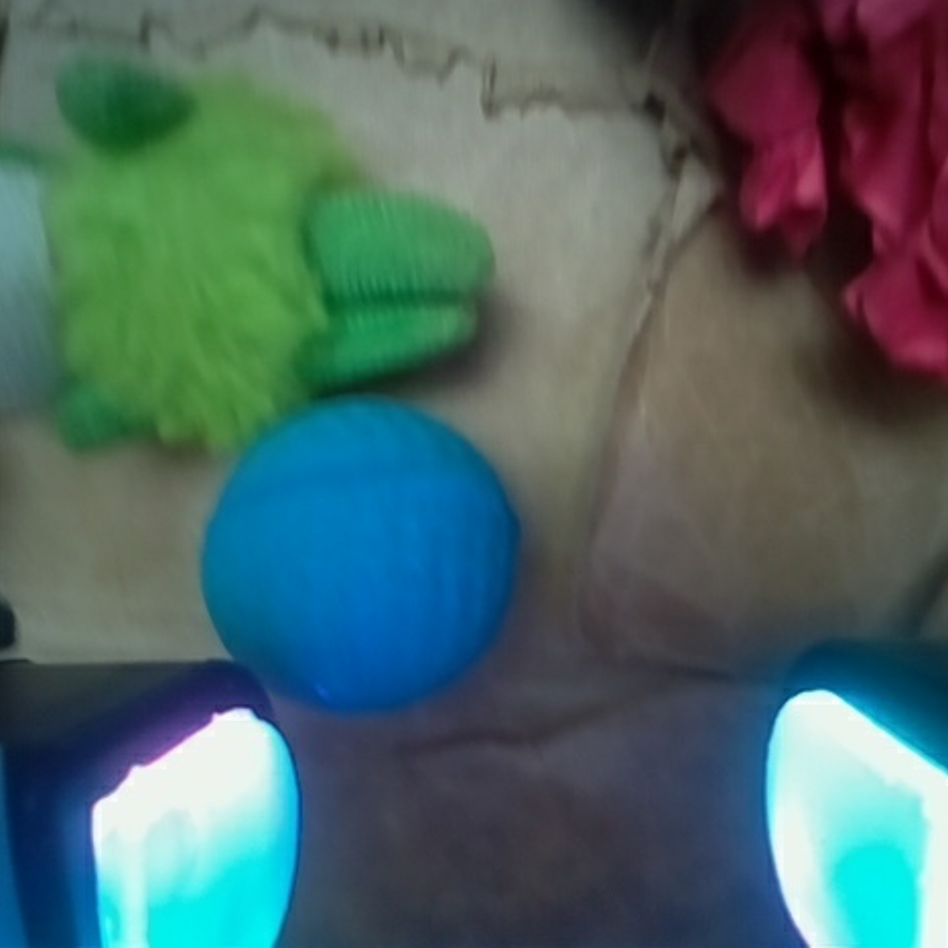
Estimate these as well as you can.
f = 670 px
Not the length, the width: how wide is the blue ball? Approximately 0.038m
